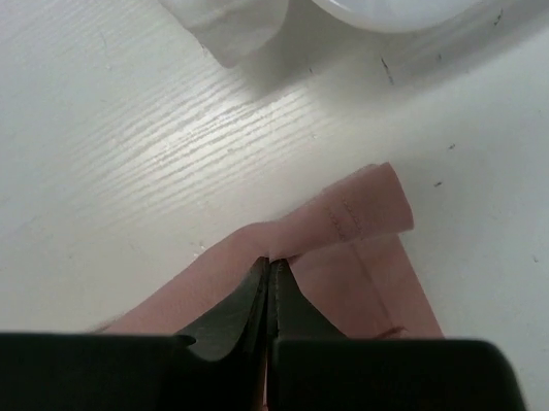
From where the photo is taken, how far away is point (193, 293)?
0.769ft

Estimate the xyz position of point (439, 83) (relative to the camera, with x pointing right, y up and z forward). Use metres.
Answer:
(0.089, 0.066, 0.218)

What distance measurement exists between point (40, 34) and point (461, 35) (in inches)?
8.95

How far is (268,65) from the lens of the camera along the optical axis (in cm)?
22.2

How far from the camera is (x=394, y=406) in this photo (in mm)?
30

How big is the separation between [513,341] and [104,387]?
26.3 cm

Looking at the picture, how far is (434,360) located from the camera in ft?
0.10

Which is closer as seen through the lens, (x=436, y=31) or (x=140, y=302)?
(x=436, y=31)

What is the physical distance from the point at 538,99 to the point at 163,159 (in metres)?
0.21

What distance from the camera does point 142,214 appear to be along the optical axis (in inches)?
9.26

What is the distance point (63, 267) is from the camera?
0.793ft

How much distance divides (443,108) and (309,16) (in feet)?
0.29

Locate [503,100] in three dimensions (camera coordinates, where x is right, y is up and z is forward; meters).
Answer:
(0.125, 0.057, 0.217)

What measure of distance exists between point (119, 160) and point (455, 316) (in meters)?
0.21

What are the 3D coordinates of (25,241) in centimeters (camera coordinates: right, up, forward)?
(-14.7, -2.1, 24.1)

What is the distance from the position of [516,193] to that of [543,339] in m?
0.09

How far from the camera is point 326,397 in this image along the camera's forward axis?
0.03 m

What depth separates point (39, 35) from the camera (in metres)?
0.23

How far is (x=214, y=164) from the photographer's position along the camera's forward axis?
0.23 metres
